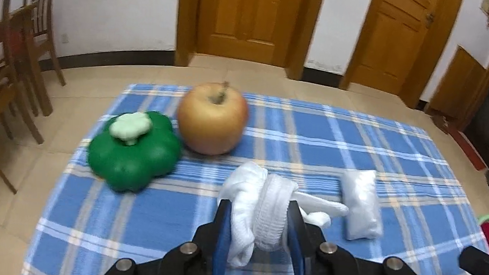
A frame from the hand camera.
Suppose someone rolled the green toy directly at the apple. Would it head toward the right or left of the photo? right
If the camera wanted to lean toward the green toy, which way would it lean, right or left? left
